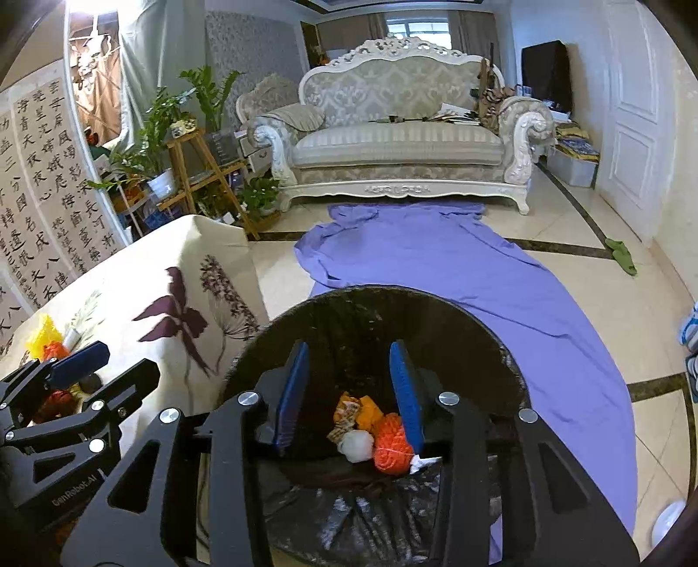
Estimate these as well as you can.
**Which is the closer of the two, pixel <330, 305> or pixel <477, 220>? Tell me briefly.**
Pixel <330, 305> is closest.

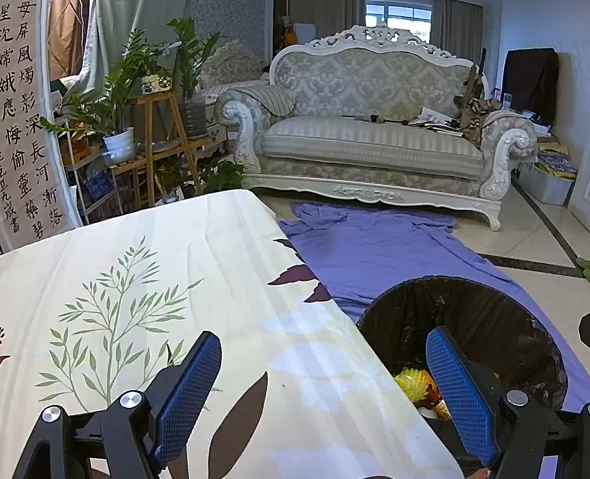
**Which is the closer of the two, pixel <232, 409> or pixel <113, 61>? Tell me briefly.**
Pixel <232, 409> is closest.

